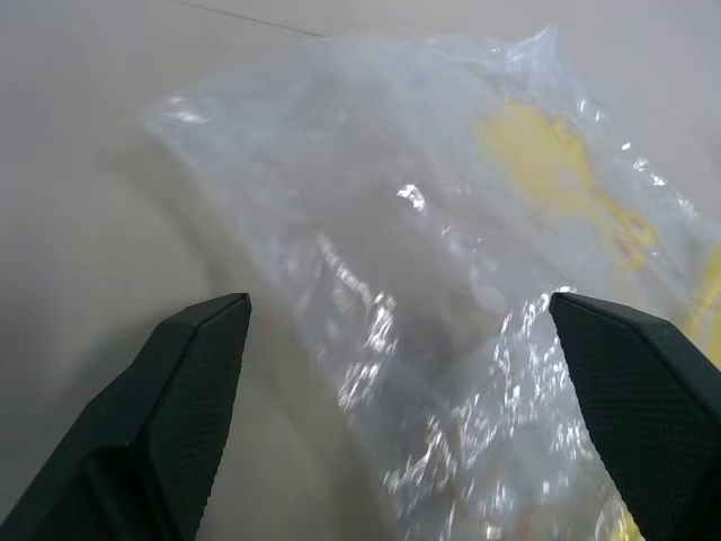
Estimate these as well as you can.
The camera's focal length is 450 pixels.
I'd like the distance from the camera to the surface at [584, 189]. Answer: I'd say 18 cm.
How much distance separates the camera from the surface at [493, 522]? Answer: Depth: 10 cm.
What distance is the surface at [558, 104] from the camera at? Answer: Looks like 20 cm.
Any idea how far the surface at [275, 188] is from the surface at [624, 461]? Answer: roughly 10 cm
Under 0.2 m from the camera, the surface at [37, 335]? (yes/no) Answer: Yes
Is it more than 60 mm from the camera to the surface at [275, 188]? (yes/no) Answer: Yes
